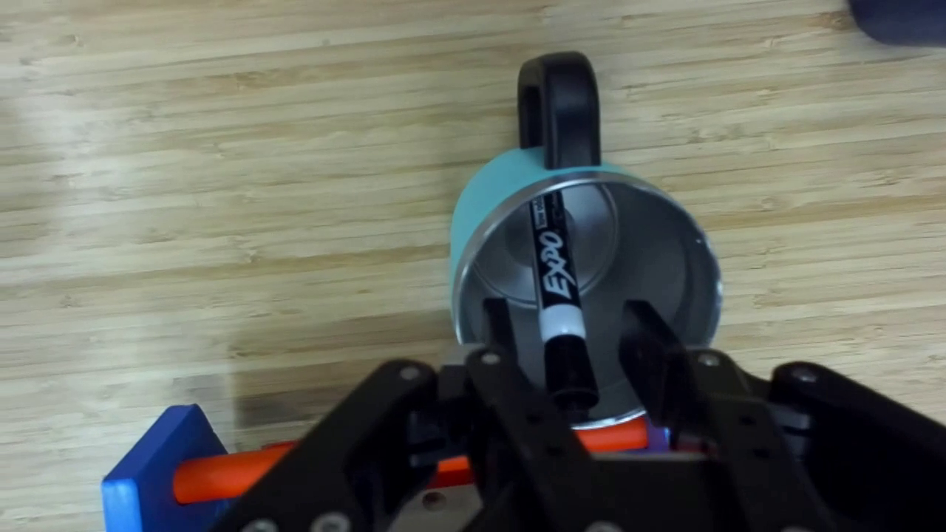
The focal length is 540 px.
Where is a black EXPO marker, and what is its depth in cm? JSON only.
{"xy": [570, 383], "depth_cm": 18.4}
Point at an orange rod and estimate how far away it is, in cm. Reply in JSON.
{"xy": [218, 477], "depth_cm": 24.7}
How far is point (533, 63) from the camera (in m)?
0.199
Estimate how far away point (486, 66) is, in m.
0.261
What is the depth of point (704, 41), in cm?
26.0
